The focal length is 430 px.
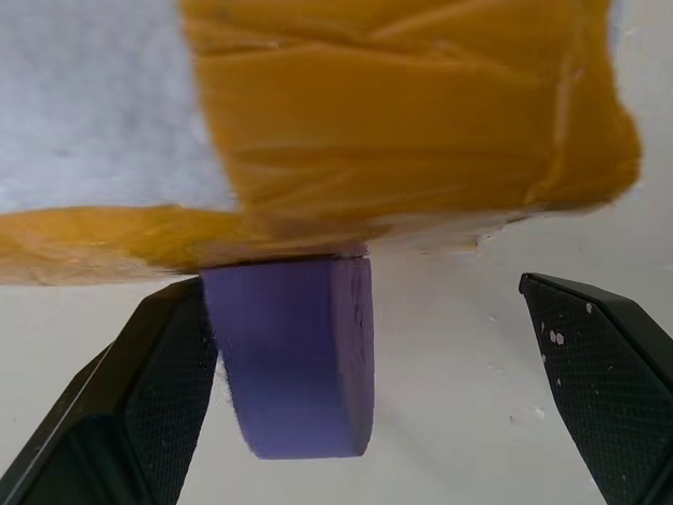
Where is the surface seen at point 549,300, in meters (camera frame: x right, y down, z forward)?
(0.045, 0.010, 0.090)

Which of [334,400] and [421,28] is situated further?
[334,400]

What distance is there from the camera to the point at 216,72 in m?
0.039

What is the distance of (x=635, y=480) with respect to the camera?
6.4 cm

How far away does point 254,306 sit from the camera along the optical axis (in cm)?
6.7

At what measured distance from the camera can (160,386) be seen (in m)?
0.068

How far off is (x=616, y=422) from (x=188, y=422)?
71 mm

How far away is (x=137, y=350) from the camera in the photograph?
0.222 feet

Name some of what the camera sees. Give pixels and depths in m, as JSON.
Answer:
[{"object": "purple block", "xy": [299, 359], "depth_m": 0.068}]

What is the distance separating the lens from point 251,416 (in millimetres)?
68

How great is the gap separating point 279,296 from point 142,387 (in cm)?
2.5

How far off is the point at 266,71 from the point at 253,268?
0.034 metres

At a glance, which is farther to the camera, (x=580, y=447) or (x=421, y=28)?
(x=580, y=447)

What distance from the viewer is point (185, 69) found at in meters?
0.040

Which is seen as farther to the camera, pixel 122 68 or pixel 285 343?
pixel 285 343

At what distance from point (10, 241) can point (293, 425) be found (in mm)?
51

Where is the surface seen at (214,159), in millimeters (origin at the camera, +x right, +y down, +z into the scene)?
(-12, -10, 44)

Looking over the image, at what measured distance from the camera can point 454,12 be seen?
0.153 ft
